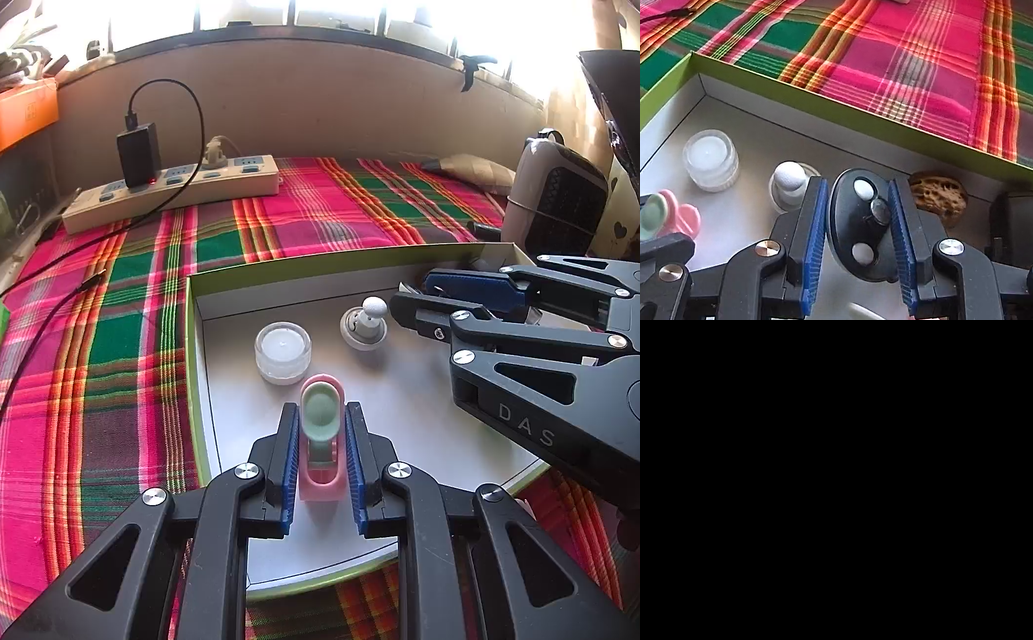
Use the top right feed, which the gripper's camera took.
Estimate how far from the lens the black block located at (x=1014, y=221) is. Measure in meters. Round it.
0.12

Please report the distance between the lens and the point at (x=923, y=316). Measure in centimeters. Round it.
7

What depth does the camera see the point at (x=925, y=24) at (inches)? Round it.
10

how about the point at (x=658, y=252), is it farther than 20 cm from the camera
No

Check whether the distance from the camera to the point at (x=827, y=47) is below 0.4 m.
Yes

